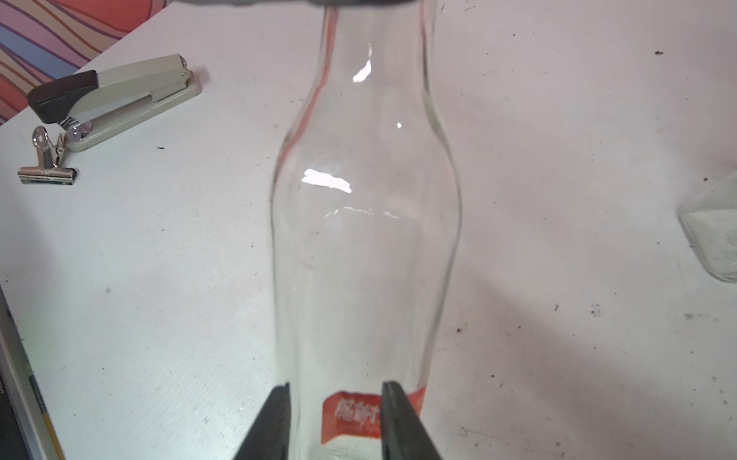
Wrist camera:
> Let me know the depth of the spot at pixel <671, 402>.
0.223 m
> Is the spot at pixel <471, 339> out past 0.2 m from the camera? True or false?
true
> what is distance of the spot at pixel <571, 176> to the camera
0.285 m
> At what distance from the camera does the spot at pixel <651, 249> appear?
0.259 m
